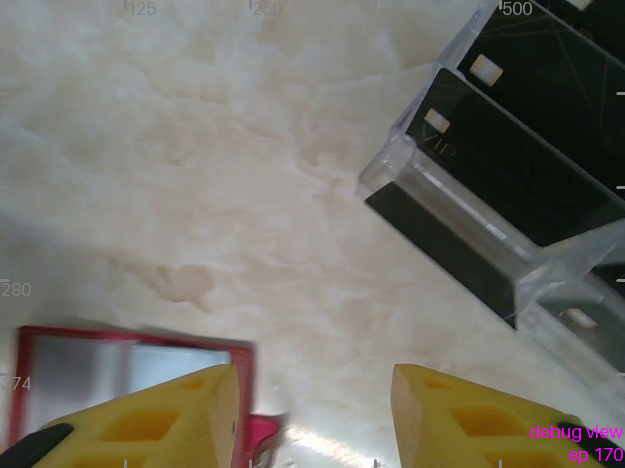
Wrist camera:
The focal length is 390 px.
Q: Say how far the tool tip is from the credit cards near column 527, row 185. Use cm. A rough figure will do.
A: 12 centimetres
